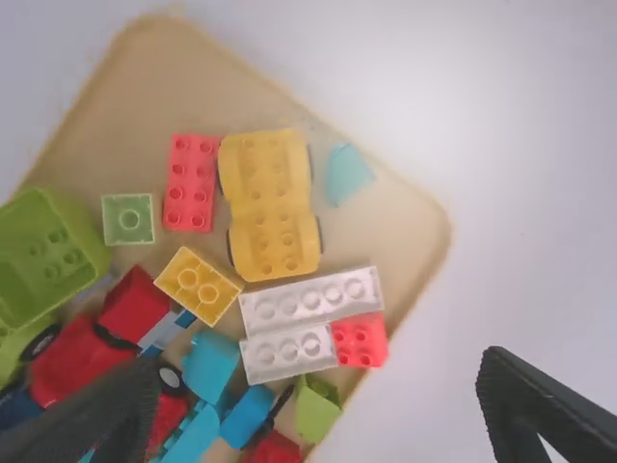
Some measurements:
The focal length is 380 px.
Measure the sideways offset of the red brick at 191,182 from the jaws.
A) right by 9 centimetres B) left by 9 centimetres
B) left by 9 centimetres
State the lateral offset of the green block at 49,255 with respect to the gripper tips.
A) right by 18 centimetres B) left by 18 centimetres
B) left by 18 centimetres
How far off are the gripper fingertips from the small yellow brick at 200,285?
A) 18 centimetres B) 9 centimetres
A) 18 centimetres
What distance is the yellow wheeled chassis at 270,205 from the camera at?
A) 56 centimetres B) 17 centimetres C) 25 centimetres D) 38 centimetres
C) 25 centimetres
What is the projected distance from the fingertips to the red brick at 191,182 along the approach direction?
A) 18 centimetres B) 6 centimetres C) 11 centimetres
A) 18 centimetres
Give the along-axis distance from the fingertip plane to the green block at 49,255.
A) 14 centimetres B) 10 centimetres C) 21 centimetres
A) 14 centimetres
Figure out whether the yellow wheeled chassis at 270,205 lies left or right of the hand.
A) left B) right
A) left
